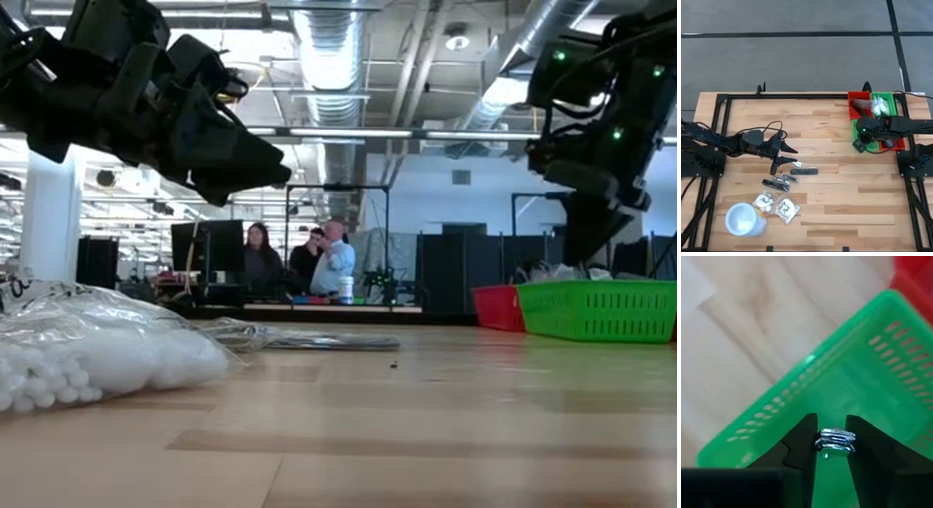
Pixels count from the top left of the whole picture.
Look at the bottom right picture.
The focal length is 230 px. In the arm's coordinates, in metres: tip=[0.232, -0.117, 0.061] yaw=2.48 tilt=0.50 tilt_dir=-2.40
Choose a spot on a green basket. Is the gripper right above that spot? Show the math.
Green basket: pixel (887, 389)
Spot straight below the gripper: (831, 421)
Offset right in the picture: about 0.061 m
Offset up in the picture: about 0.023 m
Picture right, in the arm's axes = (cos(yaw), sin(yaw)) = (cos(2.48), sin(2.48)) = (-0.789, 0.614)
Picture up, in the arm's axes = (-sin(yaw), cos(yaw)) = (-0.614, -0.789)
Move = offset right * picture right + offset up * picture up = 0.061 * (-0.789, 0.614) + 0.023 * (-0.614, -0.789) = (-0.062, 0.019) m
Target = tip + move = (0.232, -0.117) + (-0.062, 0.019) = (0.170, -0.098) m
Length of the move = sqrt((-0.062)^2 + 0.019^2) = 0.065 m
Lined up (within 0.02 m)? 0.065 >= 0.02, so no
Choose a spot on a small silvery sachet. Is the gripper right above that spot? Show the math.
Small silvery sachet: pixel (835, 439)
Spot straight below the gripper: (831, 421)
Offset right in the picture: about -0.003 m
Offset up in the picture: about -0.006 m
Picture right, in the arm's axes = (cos(yaw), sin(yaw)) = (cos(2.48), sin(2.48)) = (-0.789, 0.614)
Picture up, in the arm's axes = (-sin(yaw), cos(yaw)) = (-0.614, -0.789)
Move = offset right * picture right + offset up * picture up = -0.003 * (-0.789, 0.614) + (-0.006) * (-0.614, -0.789) = (0.006, 0.003) m
Target = tip + move = (0.232, -0.117) + (0.006, 0.003) = (0.238, -0.114) m
Length of the move = sqrt(0.006^2 + 0.003^2) = 0.007 m
Lined up (within 0.02 m)? 0.007 < 0.02, so yes
